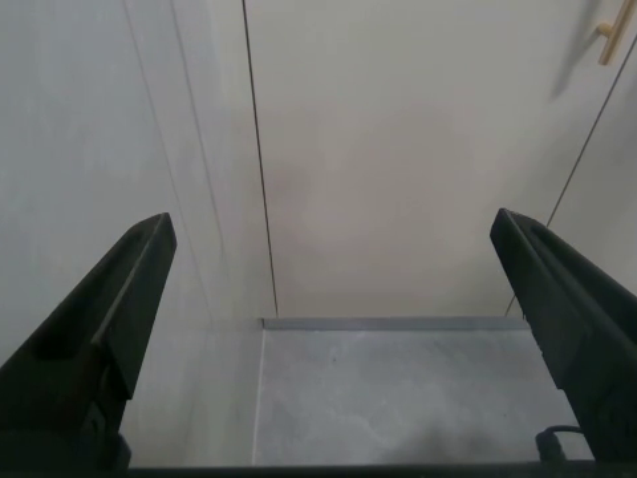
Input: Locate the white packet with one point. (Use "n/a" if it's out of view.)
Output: n/a
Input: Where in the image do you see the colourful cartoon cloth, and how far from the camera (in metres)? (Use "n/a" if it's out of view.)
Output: n/a
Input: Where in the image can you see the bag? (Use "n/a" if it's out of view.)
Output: n/a
